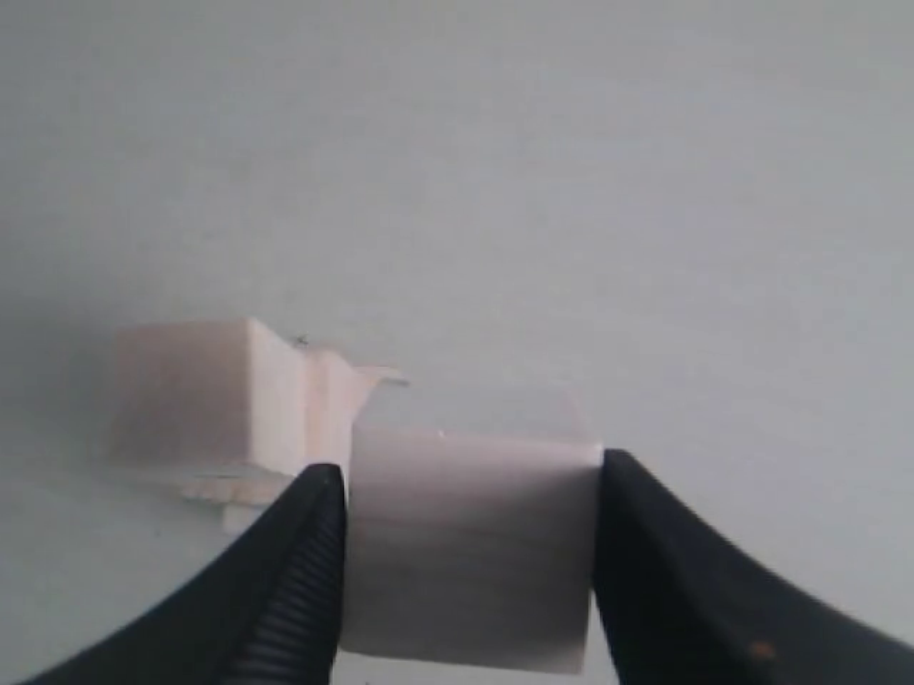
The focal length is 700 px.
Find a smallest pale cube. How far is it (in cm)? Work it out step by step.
Pixel: (474, 481)
Endpoints: (349, 514), (592, 534)
Apparent span = √((592 - 349)² + (534 - 514)²) = 244 px
True span ≈ 4.0 cm
Depth = focal length × true span / apparent span = 700 × 4.0 / 244 = 11.5 cm
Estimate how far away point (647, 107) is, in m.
0.444
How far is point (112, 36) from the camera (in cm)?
53.5
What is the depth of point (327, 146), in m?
0.473
